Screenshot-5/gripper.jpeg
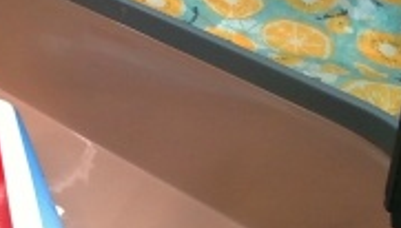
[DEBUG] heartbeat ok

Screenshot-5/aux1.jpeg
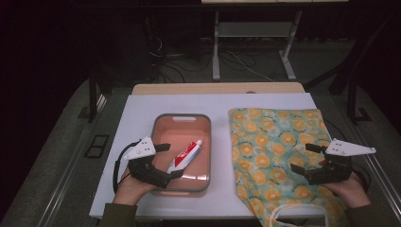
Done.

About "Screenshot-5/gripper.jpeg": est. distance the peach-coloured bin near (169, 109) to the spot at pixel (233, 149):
1.3 inches
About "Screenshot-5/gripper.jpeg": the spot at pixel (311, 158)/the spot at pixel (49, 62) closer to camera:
the spot at pixel (311, 158)
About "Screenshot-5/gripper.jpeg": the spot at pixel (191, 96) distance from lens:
8.0 inches
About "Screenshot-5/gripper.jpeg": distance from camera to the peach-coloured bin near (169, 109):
8.4 inches
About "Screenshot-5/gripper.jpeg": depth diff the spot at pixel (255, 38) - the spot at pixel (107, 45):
5.8 inches
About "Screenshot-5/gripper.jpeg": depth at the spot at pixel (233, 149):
8.3 inches
